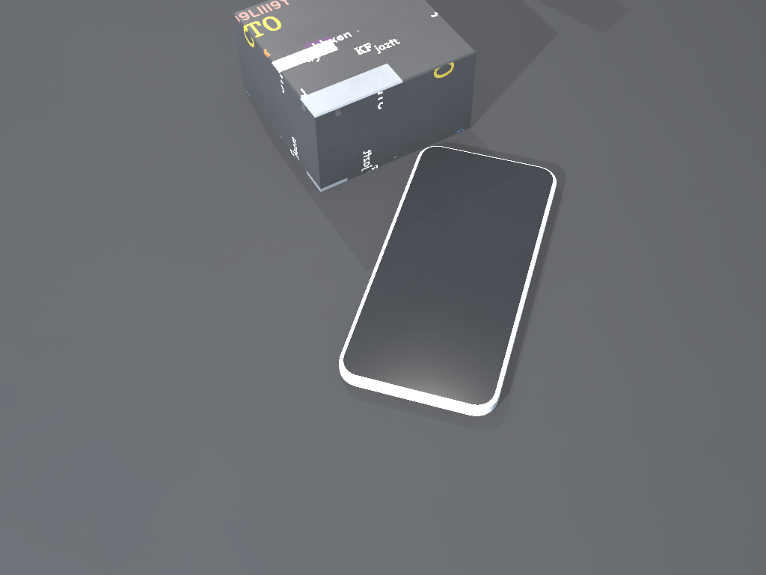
Estimate depth: pixel (248,3). Give it in cm. Tell me briefly.
Answer: Close to 66.2 centimeters.
How far off is the phone at (451,281) from whoever took this picture, in cm? Tell me briefly.
Answer: Somewhere near 51.5 centimeters.
I'm checking: the box at (354,80) further than 20 centimeters from the camera? Write 1 for yes and 0 for no.
Answer: 1
Please estimate how far the box at (354,80) lies from pixel (313,99). Give it in cm. Tell me briefly.
Answer: Around 2.5 centimeters.
Can you tell how far pixel (313,99) is from the camera, in cm? Tell me briefly.
Answer: About 52.6 centimeters.
Compare pixel (712,537) with pixel (33,62): which one is closer to the camera? Tell me briefly.
Answer: Closer: pixel (712,537)
